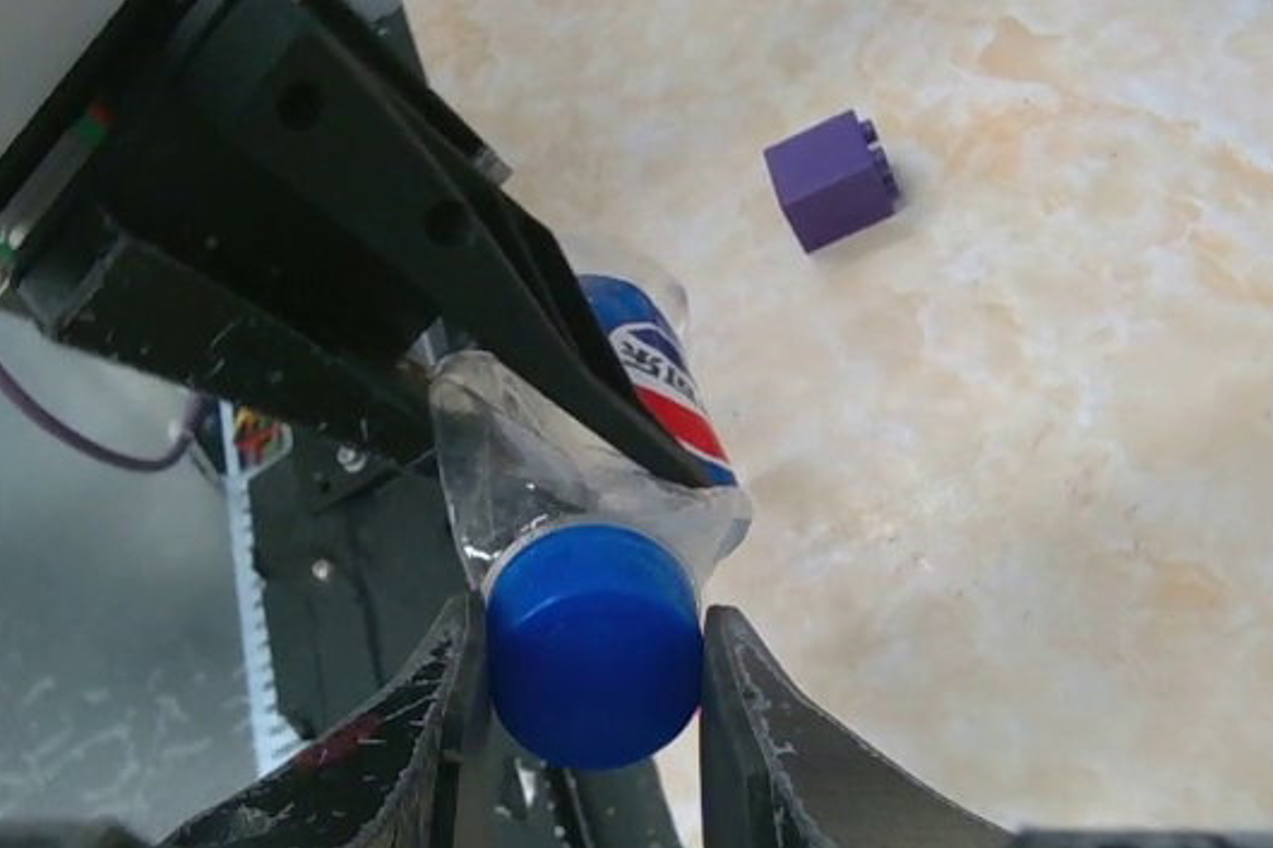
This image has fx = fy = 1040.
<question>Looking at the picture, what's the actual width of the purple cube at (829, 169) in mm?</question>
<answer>Probably around 42 millimeters.</answer>
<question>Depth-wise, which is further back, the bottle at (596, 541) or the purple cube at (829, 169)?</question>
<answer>The purple cube is further.</answer>
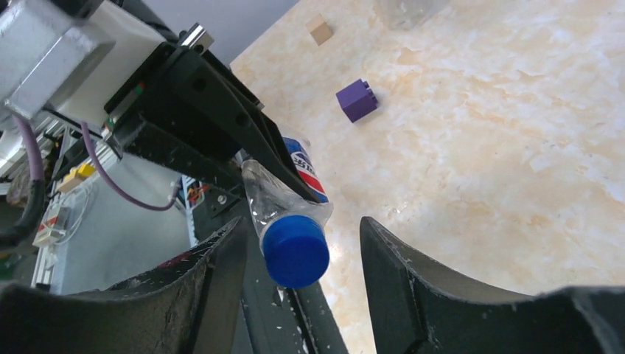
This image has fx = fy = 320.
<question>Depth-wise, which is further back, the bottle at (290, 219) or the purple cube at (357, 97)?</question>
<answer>The purple cube is further.</answer>
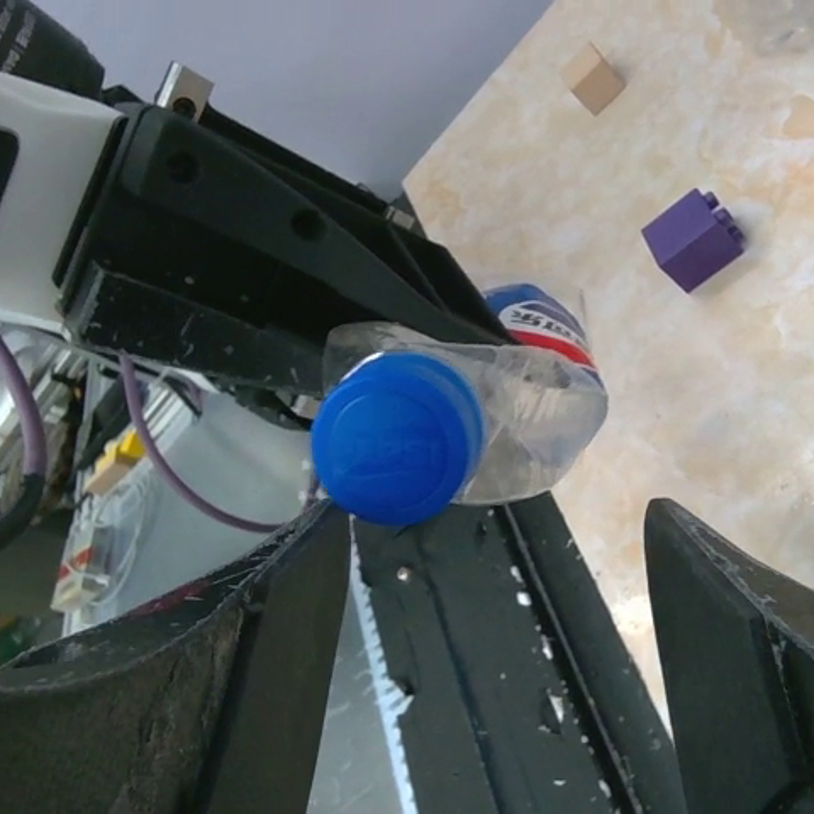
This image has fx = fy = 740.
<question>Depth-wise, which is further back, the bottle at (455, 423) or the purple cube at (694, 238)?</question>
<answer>The purple cube is further.</answer>
